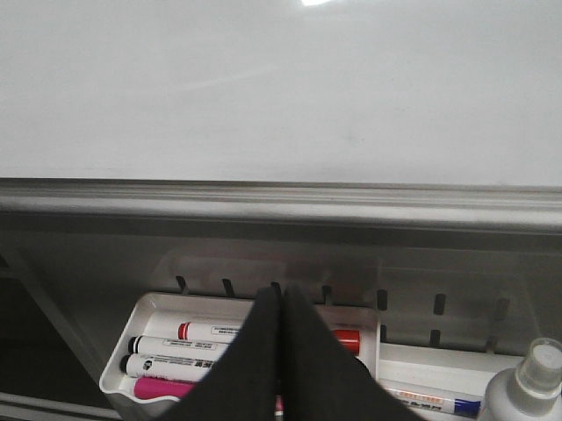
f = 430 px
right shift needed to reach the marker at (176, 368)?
No.

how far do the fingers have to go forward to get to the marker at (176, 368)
15.5 centimeters.

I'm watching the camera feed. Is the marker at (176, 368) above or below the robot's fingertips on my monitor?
Below.

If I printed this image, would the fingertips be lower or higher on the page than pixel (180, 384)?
Higher.

